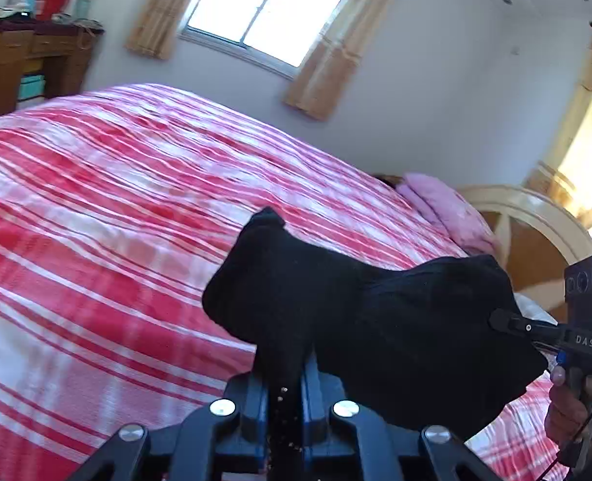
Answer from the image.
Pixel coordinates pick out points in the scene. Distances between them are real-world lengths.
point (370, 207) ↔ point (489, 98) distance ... 182cm
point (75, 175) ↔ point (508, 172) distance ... 202cm
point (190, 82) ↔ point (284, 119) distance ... 78cm
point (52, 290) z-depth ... 17cm
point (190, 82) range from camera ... 191cm
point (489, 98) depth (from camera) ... 176cm
